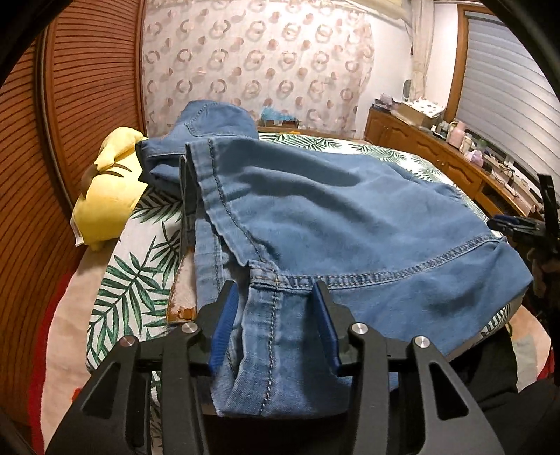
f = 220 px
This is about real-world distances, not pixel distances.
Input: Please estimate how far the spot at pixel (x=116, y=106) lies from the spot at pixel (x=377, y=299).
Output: 107.5 centimeters.
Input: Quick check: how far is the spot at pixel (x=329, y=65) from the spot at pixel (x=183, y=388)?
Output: 230.2 centimeters.
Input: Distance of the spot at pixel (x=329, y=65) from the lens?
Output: 154.9 centimeters.
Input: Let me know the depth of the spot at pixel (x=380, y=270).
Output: 13.5 centimeters.
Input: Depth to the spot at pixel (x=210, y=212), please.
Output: 14.5 centimeters.
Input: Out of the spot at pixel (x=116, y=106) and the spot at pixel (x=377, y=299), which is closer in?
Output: The spot at pixel (x=377, y=299).
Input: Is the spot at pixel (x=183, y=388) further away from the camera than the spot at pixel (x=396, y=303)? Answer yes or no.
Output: No.
